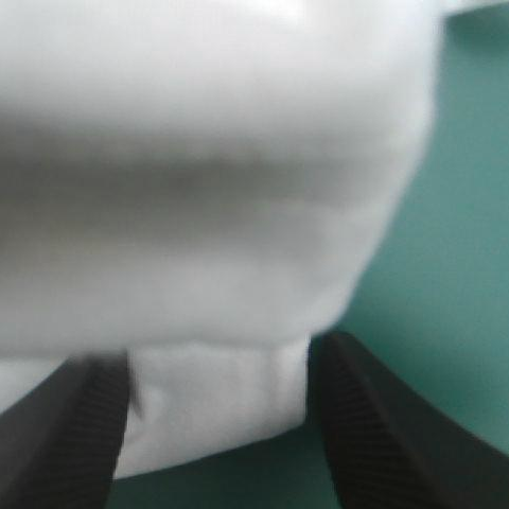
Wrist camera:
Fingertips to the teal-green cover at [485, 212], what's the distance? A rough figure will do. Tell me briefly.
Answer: Around 3 inches, I'd say.
